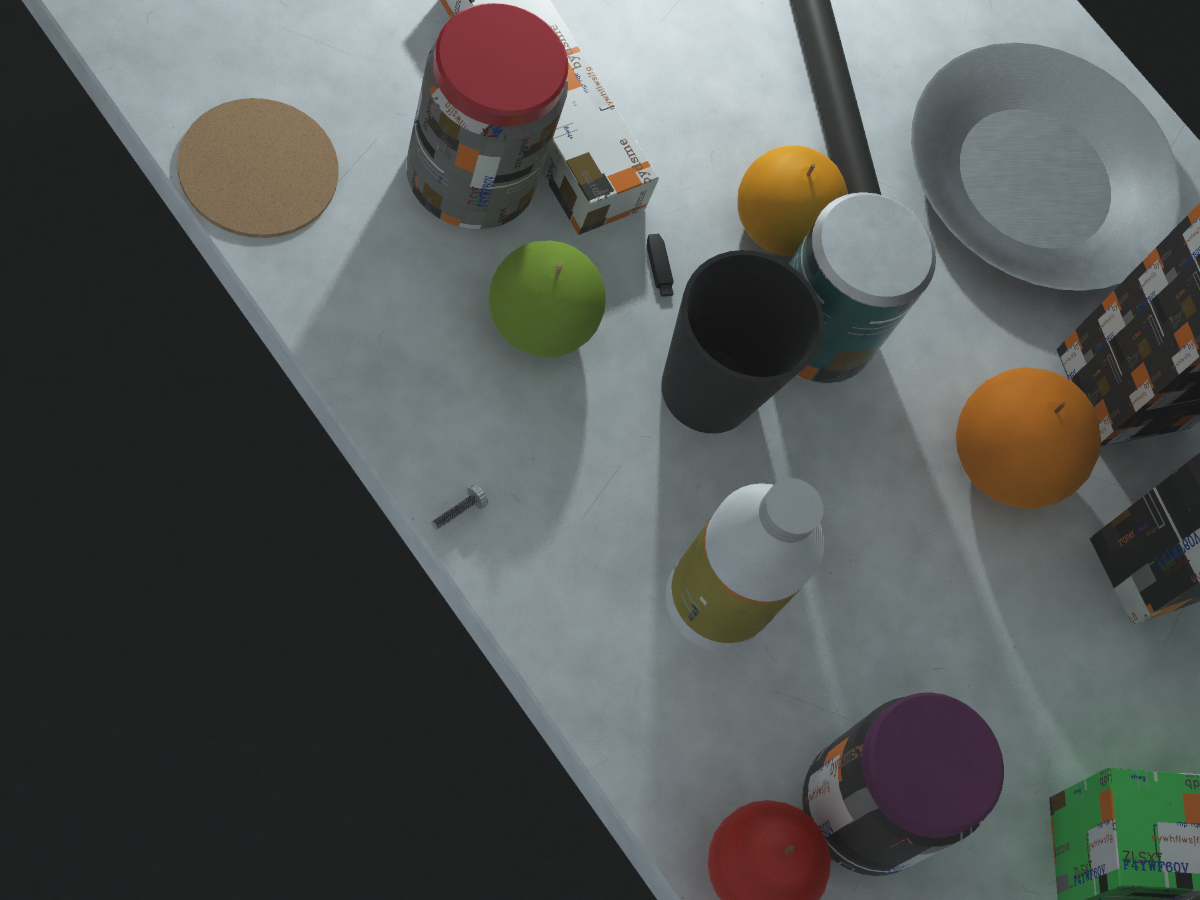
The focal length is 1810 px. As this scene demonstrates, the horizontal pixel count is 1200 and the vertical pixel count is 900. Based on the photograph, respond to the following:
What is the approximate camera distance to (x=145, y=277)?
6.114ft

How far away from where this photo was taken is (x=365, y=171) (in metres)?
1.104

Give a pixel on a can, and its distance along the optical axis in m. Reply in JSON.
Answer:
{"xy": [862, 278], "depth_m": 1.015}

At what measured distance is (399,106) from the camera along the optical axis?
1.127 m

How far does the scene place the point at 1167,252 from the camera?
40.51 inches

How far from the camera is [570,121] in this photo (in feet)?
3.619

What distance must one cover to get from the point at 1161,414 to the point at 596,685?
0.390m

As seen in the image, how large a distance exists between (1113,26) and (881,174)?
1237 millimetres

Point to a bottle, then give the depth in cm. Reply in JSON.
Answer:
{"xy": [747, 563], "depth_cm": 92.8}

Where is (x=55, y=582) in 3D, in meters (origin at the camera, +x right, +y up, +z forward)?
(-0.517, -0.126, 1.719)

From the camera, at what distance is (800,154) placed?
1.101 metres

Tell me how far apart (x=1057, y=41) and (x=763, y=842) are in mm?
634

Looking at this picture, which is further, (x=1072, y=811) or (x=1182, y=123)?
(x=1182, y=123)

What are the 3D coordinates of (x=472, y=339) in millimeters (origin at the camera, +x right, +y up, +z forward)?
(-76, 66, 1073)

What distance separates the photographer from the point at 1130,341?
1.078 meters

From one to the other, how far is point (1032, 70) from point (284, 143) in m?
0.506

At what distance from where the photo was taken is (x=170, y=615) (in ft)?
5.675

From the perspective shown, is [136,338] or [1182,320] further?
[136,338]

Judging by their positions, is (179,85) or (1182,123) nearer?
(179,85)
